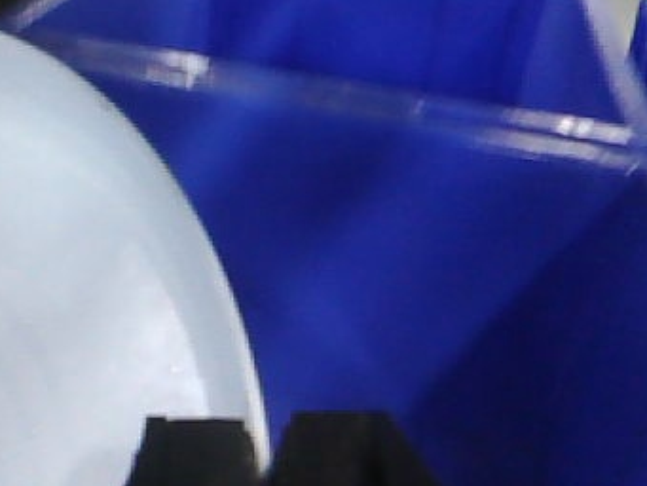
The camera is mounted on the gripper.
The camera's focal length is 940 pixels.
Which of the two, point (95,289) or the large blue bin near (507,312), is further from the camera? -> the large blue bin near (507,312)
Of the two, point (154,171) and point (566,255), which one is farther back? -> point (566,255)
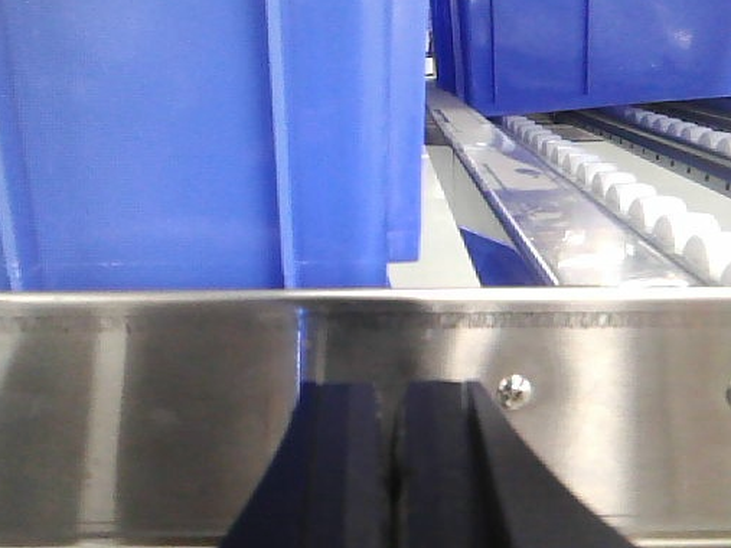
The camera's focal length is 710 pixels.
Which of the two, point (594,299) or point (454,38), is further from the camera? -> point (454,38)
